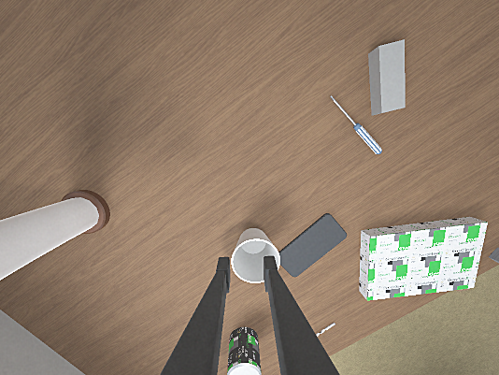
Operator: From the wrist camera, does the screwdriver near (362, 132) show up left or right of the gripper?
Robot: right
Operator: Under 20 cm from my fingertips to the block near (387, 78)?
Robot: no
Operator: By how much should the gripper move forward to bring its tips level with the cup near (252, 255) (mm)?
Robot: 313 mm
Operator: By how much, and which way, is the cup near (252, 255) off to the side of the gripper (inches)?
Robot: right 0.6 in
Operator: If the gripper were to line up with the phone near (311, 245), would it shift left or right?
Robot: right
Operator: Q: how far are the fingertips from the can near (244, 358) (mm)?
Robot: 425 mm
